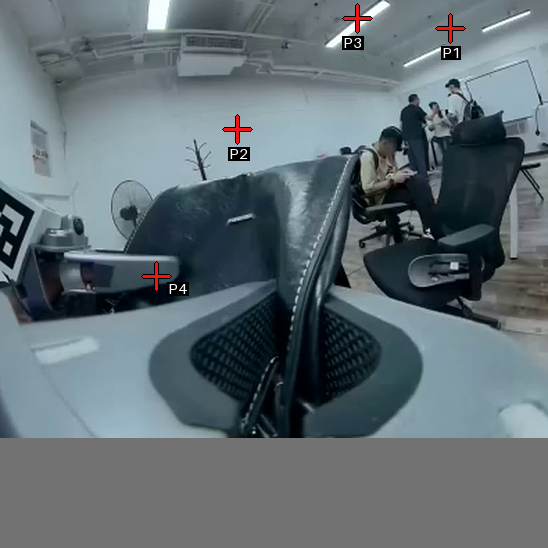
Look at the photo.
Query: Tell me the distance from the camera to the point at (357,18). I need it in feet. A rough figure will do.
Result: Looks like 6 feet.
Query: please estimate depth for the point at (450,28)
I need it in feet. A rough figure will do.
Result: Somewhere near 8 feet.
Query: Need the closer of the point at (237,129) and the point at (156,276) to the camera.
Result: Pretty sure it's the point at (156,276).
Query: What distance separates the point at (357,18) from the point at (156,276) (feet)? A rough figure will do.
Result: It comes to 11 feet.
